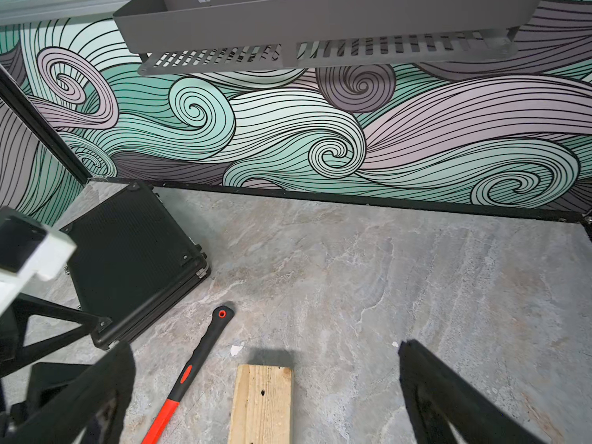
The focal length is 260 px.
(1) lateral delta fingertips to the wooden block seen at <261, 408>
Tell me briefly.
Solution: From here, 2 millimetres left.
(2) vertical offset, wrist-cam image, gripper line to the wooden block seen at <261, 408>
Tell me briefly.
Solution: About 286 millimetres down.
(3) Tool tip moves 240 millimetres along its heading. Still short of the wooden block seen at <261, 408> afterwards? (yes/no)
Solution: No
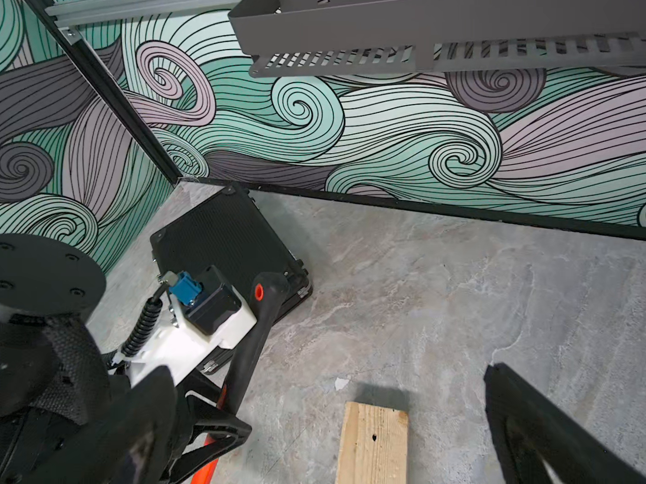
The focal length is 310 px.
(4) lateral delta fingertips to the wooden block seen at <372, 459>
Tell me briefly.
Solution: From here, 53 millimetres right.
(5) vertical offset, wrist-cam image, gripper line to the wooden block seen at <372, 459>
Tell me briefly.
Solution: About 307 millimetres down.
(6) Tool tip moves 53 millimetres along its heading. Still short of the wooden block seen at <372, 459> afterwards? (yes/no)
Solution: Yes
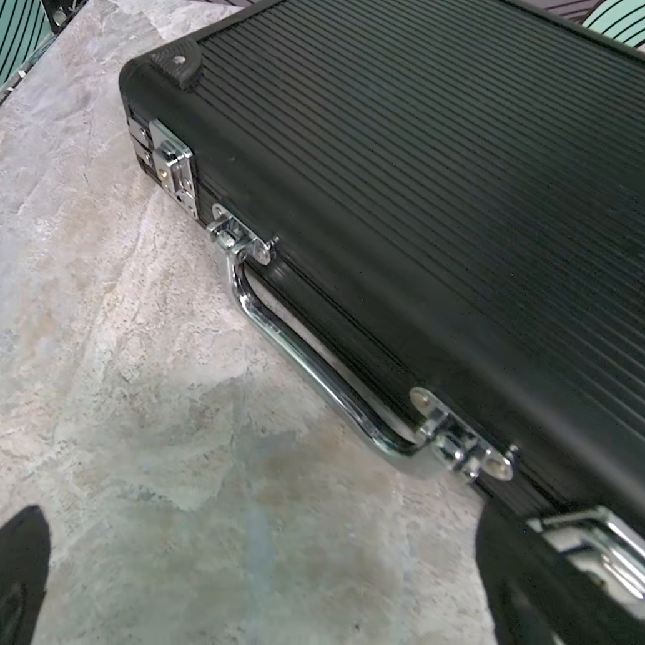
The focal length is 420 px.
(7) lateral delta fingertips to the black case seen at <570, 240>
Tell me briefly.
Solution: From here, 110 millimetres right.
(8) vertical offset, wrist-cam image, gripper line to the black case seen at <570, 240>
Tell me briefly.
Solution: About 32 millimetres up.
(9) Tool tip moves 40 millimetres along its heading. Still short of the black case seen at <570, 240> afterwards? (yes/no)
Solution: Yes
